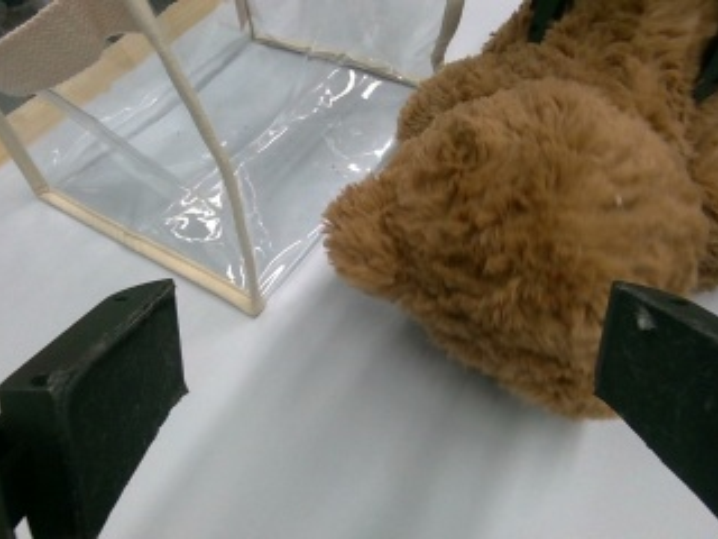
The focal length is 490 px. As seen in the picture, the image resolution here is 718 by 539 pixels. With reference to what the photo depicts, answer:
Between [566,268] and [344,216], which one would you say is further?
[344,216]

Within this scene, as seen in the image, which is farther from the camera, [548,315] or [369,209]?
[369,209]

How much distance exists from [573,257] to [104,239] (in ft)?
0.952

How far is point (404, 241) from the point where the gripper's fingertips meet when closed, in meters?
0.090

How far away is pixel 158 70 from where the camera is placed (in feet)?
1.418

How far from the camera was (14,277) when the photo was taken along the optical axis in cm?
30.6

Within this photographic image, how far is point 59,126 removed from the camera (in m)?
0.395

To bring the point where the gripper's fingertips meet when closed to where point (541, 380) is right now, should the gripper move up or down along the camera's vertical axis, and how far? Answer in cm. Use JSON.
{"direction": "down", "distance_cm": 3.8}

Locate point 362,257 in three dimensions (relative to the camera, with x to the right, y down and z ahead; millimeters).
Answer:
(1, -5, 213)

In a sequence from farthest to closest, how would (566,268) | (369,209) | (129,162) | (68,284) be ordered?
(129,162), (68,284), (369,209), (566,268)

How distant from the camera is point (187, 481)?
229mm

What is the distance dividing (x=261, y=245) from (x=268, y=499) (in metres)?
0.150

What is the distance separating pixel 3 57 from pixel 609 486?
30.9 cm

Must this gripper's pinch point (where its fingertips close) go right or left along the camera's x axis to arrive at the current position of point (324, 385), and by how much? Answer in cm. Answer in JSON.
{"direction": "left", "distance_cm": 2.5}

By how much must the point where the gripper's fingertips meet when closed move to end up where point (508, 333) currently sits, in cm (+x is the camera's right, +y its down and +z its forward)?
(5.0, 1.8, 7.5)

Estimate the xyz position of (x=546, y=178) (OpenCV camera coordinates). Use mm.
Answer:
(65, -32, 171)

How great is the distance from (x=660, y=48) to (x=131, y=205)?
1.051 ft

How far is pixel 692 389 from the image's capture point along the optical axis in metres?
0.077

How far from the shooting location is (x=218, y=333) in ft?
0.906

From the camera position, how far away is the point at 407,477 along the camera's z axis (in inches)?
8.92

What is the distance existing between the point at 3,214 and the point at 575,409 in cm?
38.4

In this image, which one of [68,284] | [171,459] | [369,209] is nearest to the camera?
[369,209]

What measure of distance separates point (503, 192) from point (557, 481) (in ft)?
0.454

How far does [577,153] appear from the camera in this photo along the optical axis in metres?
0.171

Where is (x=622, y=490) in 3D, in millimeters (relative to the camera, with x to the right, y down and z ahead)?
(118, 99, 220)

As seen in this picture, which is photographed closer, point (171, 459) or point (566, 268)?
point (566, 268)

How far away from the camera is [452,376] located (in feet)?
0.838
